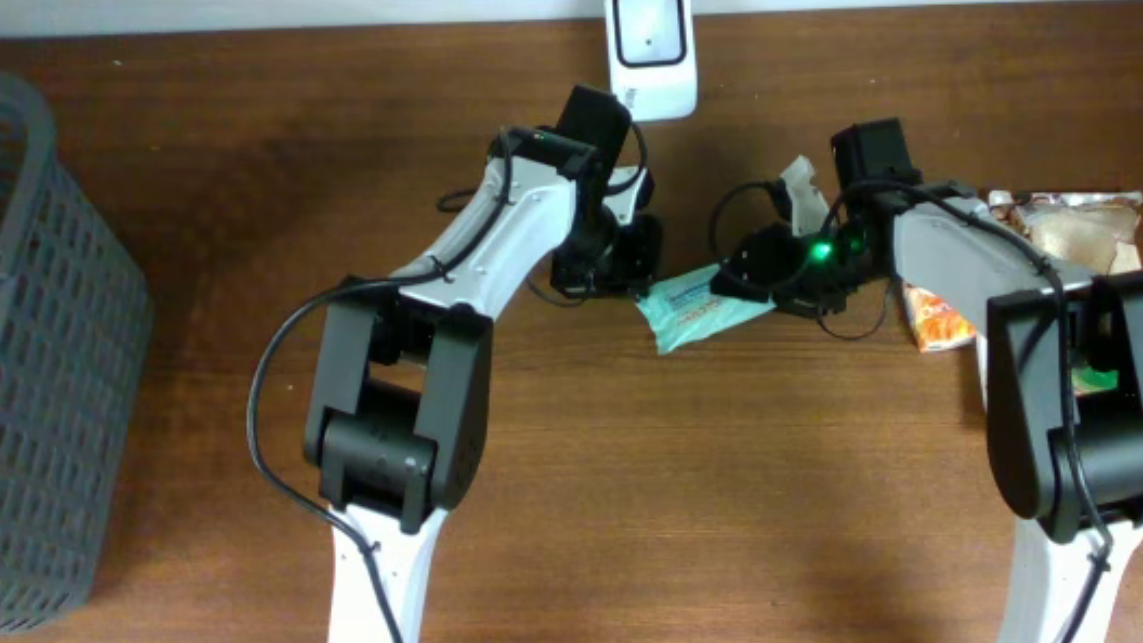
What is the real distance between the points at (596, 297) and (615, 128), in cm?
16.2
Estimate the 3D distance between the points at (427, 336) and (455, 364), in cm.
4.4
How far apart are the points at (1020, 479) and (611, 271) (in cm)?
41.5
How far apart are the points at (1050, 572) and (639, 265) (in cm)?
42.3
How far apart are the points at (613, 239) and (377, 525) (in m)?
0.341
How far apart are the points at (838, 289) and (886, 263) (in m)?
0.111
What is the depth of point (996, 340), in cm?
54.5
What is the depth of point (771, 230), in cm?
86.6
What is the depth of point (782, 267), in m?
0.859
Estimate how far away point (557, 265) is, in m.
0.898
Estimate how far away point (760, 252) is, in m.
0.876
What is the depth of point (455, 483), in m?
0.571
